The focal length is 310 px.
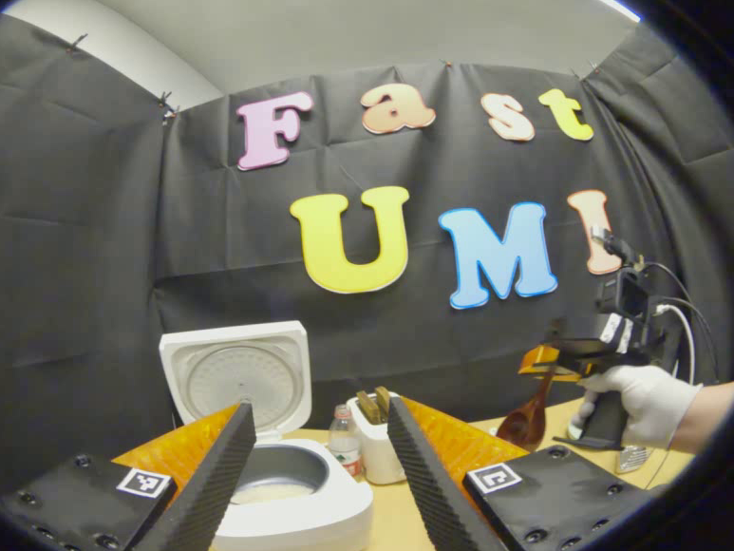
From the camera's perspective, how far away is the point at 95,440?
0.465 meters

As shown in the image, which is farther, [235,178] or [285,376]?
[235,178]

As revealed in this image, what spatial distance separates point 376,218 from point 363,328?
0.375 metres

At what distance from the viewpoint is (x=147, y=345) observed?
79.7 centimetres

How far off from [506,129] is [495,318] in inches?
28.89

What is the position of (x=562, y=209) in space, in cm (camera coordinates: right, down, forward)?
(67.5, -23.8, 85.2)

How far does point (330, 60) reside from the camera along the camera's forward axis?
1.985 meters

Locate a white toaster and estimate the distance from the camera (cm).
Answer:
(379, 449), 51.3 cm

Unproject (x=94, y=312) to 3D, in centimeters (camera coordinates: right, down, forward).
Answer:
(-77.2, 13.2, 60.5)

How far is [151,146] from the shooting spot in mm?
891

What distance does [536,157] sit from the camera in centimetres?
87.3

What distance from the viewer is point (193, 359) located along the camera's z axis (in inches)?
16.80

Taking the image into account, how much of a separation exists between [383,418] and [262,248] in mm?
666

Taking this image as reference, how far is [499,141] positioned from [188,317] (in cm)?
128.6

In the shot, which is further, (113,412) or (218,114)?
(218,114)

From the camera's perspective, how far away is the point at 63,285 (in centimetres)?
50.5

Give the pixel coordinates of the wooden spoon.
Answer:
(530, 417)

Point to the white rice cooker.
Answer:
(291,522)

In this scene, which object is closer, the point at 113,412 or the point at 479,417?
the point at 113,412

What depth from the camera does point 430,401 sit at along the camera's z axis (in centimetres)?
86.9
